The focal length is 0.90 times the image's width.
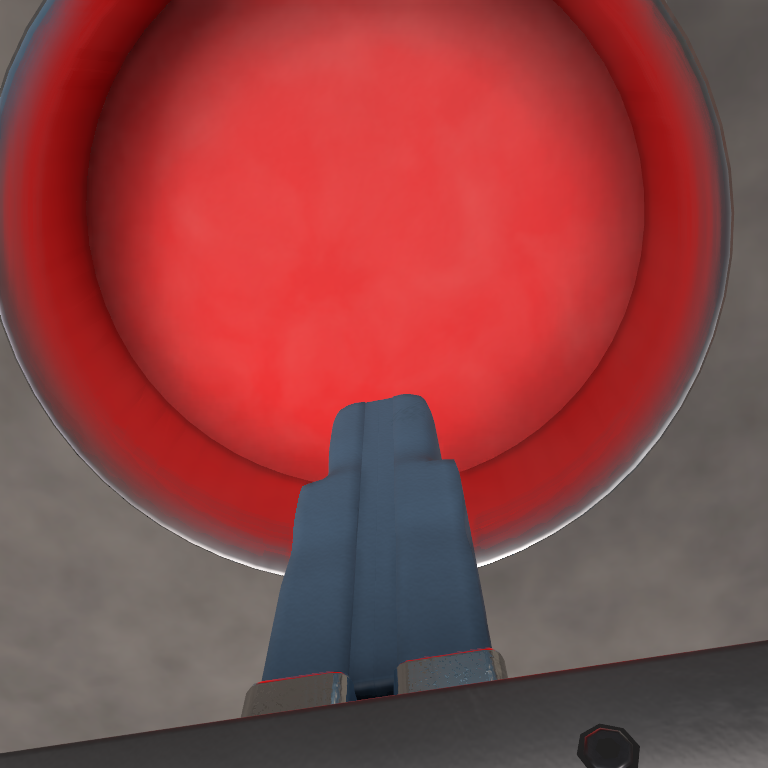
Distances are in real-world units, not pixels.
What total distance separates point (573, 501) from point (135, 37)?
0.869 feet

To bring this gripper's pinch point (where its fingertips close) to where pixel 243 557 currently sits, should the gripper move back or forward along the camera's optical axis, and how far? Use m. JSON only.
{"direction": "forward", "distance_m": 0.154}

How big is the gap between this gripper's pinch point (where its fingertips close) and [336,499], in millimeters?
41

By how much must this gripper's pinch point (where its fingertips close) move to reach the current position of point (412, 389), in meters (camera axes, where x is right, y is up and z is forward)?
(0.012, 0.013, 0.194)

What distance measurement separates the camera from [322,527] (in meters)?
0.11

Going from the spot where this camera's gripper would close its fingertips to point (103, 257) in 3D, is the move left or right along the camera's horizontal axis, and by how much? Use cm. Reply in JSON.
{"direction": "left", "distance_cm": 13.3}

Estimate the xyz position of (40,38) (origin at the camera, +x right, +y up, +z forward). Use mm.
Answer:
(-113, 114, 228)

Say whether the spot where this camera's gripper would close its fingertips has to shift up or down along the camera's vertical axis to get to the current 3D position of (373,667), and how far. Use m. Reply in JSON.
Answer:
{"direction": "down", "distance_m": 0.018}

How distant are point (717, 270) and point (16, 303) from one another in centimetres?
26.4

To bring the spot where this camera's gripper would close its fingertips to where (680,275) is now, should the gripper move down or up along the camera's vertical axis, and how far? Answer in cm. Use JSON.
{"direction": "up", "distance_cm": 5.8}

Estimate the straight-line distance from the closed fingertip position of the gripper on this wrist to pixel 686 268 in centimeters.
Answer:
17.2

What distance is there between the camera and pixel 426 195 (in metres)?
0.31

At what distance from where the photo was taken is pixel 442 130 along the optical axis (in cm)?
29.9

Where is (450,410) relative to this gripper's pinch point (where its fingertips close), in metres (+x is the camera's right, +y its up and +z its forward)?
(0.032, 0.002, 0.198)

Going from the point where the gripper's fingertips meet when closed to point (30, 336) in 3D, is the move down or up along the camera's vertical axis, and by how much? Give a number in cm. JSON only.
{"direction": "up", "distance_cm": 3.4}

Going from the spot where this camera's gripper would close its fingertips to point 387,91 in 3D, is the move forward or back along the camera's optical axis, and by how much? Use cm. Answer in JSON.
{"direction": "forward", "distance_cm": 14.0}

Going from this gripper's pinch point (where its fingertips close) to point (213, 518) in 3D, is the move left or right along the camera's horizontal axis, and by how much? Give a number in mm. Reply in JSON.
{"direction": "left", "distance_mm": 79}

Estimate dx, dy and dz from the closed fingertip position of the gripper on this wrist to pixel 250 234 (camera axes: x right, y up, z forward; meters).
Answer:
(-0.063, 0.084, 0.165)

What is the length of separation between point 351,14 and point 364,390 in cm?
16.7

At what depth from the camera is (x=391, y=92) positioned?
293 mm
